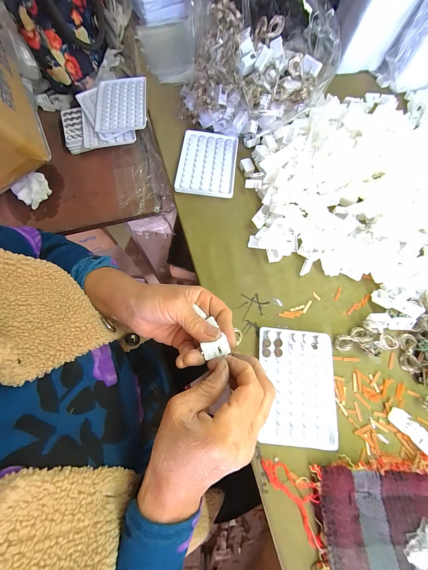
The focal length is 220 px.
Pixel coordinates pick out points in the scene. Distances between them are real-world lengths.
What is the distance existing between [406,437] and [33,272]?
45.3 centimetres

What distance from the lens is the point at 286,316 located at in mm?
312

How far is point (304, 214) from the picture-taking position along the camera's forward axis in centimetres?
34.0

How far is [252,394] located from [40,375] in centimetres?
18.4

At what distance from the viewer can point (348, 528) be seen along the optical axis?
0.240 metres

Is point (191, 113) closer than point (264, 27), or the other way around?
point (264, 27)

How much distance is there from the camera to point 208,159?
1.202ft

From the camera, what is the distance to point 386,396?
0.953 ft

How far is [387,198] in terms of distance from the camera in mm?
328

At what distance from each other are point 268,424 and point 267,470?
45mm

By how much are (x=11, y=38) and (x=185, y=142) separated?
1.089 ft

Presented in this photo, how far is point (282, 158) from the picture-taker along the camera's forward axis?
1.110 ft

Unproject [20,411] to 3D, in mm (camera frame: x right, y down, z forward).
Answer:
(-157, 102, 183)

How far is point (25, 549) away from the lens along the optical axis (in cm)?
14.7

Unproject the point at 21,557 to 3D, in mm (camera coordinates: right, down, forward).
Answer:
(-120, 169, 145)

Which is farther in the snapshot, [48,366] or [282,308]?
[282,308]

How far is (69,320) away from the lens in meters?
0.227

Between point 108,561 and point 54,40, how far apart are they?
0.696 metres

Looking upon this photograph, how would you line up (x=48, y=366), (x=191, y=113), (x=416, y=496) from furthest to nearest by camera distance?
(x=191, y=113) > (x=416, y=496) > (x=48, y=366)

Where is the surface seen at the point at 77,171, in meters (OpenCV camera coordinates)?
(-0.263, -0.222, 0.416)

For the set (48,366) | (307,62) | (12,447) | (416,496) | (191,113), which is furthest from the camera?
(191,113)

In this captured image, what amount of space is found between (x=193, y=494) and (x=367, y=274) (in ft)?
1.078

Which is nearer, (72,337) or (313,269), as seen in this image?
(72,337)
